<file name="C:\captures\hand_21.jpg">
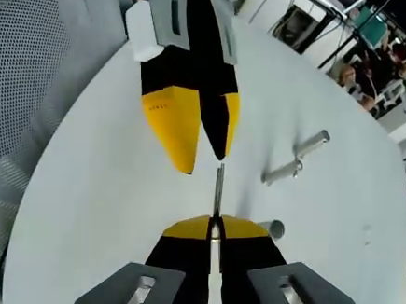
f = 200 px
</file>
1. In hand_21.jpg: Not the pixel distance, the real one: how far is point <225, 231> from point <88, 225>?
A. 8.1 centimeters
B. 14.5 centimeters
B
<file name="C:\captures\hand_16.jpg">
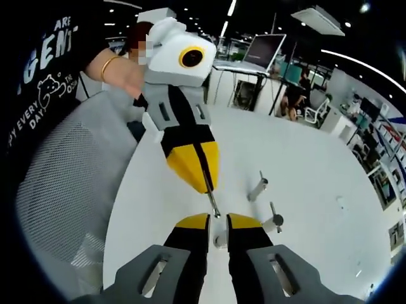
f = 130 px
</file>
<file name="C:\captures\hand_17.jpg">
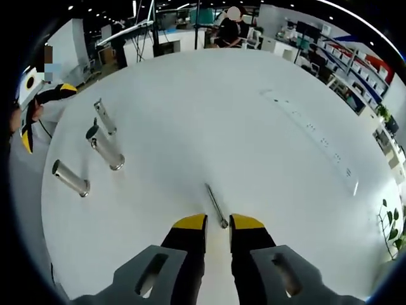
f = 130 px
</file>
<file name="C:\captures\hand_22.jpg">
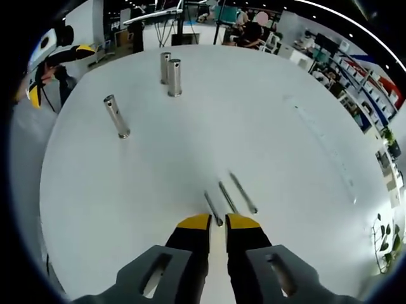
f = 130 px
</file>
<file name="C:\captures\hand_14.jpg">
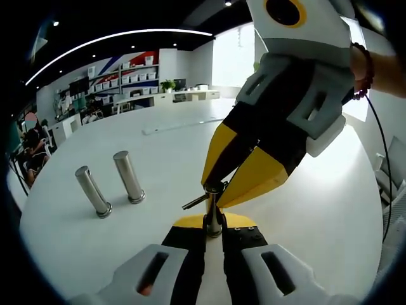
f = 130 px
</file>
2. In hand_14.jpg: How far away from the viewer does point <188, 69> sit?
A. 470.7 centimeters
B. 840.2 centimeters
A
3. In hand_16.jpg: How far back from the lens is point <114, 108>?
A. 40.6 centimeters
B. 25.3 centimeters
B
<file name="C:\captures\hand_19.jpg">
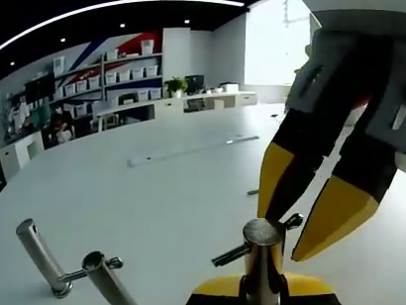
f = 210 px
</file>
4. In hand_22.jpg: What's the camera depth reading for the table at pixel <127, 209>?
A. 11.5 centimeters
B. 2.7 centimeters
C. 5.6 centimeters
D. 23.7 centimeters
A
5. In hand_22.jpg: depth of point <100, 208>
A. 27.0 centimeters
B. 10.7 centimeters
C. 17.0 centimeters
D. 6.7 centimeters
B
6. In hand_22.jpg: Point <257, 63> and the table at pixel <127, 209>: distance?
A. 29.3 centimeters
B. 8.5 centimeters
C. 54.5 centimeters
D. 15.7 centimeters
C
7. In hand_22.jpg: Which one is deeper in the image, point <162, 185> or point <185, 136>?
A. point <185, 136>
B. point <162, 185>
A
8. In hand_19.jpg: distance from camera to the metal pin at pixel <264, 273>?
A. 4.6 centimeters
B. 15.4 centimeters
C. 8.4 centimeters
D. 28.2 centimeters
C
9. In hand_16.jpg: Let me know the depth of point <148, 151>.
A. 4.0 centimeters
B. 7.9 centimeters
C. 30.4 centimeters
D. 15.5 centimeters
C
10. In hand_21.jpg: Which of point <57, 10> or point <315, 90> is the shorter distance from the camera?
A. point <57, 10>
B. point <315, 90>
A
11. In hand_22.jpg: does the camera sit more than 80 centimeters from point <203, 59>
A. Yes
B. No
B
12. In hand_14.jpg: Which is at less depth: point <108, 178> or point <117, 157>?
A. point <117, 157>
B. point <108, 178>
A
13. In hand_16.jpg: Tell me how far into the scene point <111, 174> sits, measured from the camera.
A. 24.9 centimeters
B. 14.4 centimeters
A
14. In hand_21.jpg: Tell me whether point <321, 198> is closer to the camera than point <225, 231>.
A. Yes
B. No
B
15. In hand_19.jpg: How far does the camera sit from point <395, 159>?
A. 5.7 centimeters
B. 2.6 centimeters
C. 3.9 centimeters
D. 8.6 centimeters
A
